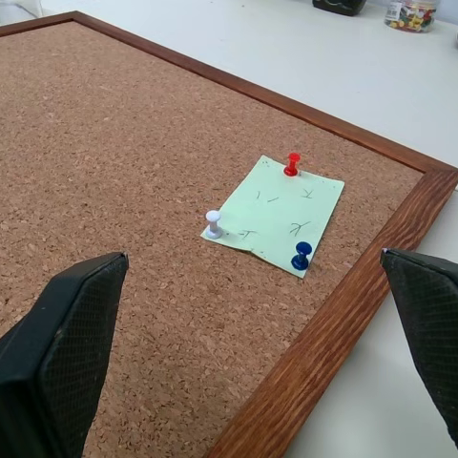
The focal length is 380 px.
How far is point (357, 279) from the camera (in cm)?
16.4
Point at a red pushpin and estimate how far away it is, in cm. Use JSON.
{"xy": [291, 171], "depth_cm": 21.6}
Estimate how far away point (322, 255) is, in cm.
17.6
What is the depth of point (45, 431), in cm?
6.0
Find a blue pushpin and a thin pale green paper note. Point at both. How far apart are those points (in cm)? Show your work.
Blue pushpin: pixel (300, 261), depth ≈ 16.8 cm
Thin pale green paper note: pixel (274, 212), depth ≈ 19.2 cm
Offset across the image ≈ 2.5 cm
Depth offset = 19.2 − 16.8 = 2.4 cm
Distance = √(offset across the image² + depth offset²) = √(2.5² + 2.4²) = 3.5 cm
